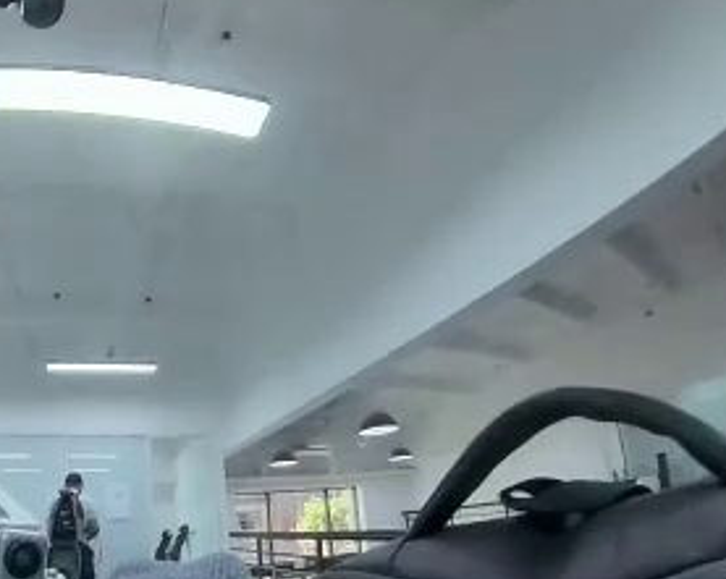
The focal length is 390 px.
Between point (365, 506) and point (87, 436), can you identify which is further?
point (365, 506)

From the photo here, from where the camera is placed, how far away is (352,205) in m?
3.315

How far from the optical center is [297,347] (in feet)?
12.414

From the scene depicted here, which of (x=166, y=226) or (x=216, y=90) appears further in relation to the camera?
(x=166, y=226)

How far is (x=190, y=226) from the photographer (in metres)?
3.397

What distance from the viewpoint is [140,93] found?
5.033 feet

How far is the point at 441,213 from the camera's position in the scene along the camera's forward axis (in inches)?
106.10

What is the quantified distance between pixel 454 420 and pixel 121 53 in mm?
6157

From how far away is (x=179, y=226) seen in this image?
10.998ft

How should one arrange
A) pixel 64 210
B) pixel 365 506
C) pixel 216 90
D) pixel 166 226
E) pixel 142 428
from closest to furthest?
pixel 216 90 < pixel 64 210 < pixel 166 226 < pixel 142 428 < pixel 365 506

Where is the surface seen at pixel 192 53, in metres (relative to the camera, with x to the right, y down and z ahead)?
(-0.849, -1.462, 2.228)

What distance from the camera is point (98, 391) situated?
164.38 inches

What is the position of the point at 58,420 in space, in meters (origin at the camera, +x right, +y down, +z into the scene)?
(-3.650, 1.468, 3.715)

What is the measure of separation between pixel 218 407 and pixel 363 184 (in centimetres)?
348.0

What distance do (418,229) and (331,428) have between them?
3899 millimetres

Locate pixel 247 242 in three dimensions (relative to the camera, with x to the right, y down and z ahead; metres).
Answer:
(-1.040, -0.473, 3.785)

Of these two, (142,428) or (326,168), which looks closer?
(326,168)

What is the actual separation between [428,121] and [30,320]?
14.271 ft

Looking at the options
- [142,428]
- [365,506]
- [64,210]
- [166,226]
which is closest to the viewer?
[64,210]

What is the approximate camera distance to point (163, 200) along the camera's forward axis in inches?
120.18

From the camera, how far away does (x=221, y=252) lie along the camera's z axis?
150.14 inches

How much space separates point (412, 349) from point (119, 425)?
3746 millimetres

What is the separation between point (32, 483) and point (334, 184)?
183.22 inches
